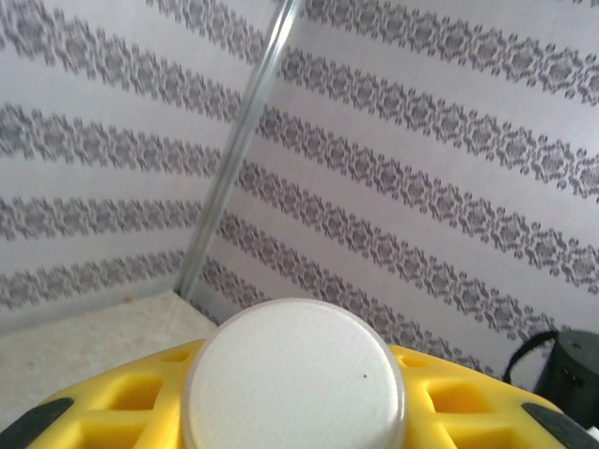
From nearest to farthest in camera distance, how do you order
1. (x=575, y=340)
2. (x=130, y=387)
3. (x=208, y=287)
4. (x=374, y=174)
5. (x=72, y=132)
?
(x=130, y=387)
(x=575, y=340)
(x=72, y=132)
(x=374, y=174)
(x=208, y=287)

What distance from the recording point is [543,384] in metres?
0.24

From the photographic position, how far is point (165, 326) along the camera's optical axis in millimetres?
785

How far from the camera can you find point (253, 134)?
34.06 inches

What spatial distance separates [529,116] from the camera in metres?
0.62

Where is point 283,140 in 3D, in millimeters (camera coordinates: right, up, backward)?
(-36, 188, -832)

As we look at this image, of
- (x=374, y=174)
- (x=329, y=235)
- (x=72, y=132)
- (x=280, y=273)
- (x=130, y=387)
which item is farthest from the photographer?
(x=280, y=273)

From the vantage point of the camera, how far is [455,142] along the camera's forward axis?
0.68 meters

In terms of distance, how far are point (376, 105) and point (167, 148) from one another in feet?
1.39

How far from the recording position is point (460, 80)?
668 millimetres

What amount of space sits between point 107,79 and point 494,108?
2.104 feet

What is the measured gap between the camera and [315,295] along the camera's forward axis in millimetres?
820

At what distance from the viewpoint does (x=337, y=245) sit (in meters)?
0.79

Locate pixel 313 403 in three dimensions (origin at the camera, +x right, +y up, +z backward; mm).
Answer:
(2, -30, -62)

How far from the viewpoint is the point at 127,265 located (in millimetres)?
785

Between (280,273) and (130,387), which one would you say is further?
(280,273)

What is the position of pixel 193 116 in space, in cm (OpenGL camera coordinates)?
(-21.4, 21.7, -74.1)

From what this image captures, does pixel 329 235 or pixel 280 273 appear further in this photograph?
pixel 280 273

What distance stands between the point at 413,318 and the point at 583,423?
520 mm

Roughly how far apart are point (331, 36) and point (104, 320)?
0.74 m

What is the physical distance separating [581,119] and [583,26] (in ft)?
0.47

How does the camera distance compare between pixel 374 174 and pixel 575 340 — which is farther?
pixel 374 174

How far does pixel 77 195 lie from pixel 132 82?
211 mm
